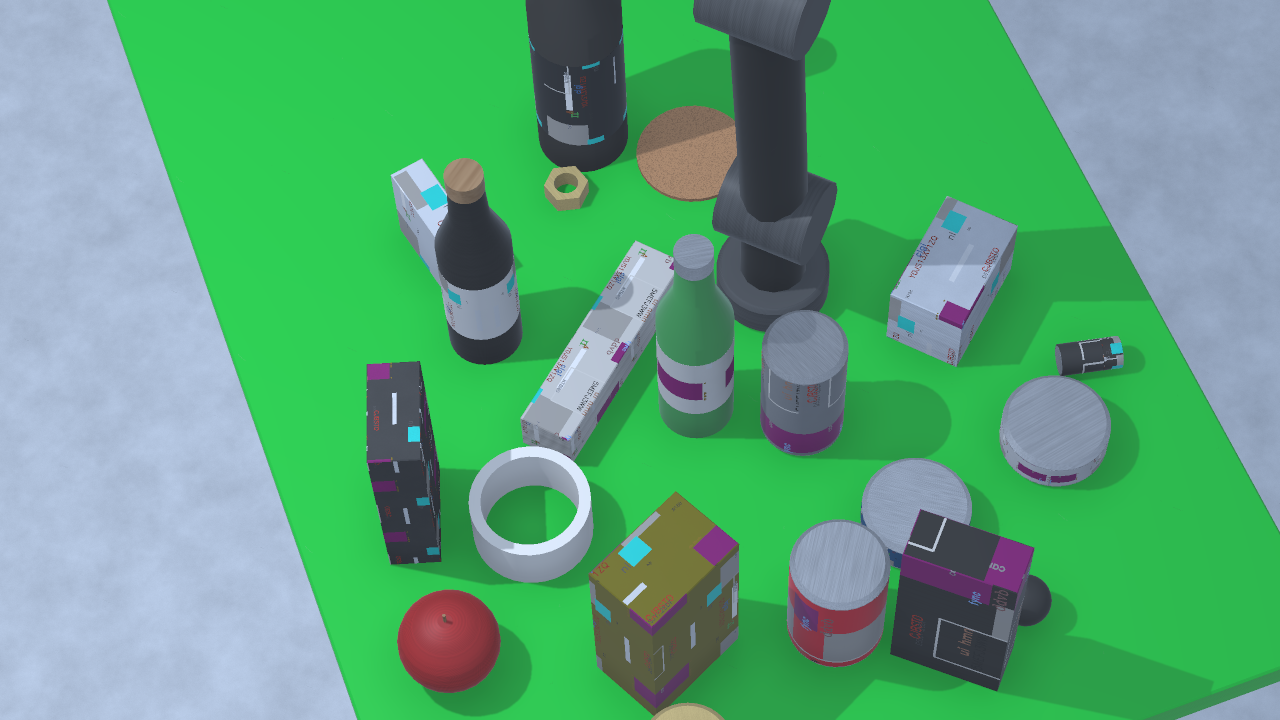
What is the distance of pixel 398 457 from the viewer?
80.97 inches

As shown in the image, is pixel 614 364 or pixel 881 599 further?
pixel 614 364

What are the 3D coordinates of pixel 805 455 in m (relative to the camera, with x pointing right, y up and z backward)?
(0.131, -0.075, -2.236)

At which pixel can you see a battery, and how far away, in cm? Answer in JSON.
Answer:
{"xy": [1089, 355], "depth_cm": 225.2}

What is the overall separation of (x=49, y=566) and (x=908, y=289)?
1.227 meters

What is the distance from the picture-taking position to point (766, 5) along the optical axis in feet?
6.257

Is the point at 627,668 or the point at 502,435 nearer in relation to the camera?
the point at 627,668

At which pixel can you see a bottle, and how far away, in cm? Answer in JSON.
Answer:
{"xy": [477, 270], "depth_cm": 216.9}

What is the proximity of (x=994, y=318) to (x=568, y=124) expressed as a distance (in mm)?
383

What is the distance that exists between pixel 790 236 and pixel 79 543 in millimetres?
1198

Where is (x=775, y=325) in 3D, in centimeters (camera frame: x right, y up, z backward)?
(10.3, 2.6, -216.0)

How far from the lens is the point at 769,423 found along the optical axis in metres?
2.218

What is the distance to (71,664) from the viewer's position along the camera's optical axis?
3.014 m

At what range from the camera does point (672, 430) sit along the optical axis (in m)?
2.255

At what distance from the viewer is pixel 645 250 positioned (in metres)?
2.293

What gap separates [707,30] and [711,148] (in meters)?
0.126

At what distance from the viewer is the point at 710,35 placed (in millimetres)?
2450

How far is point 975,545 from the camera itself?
2.006m
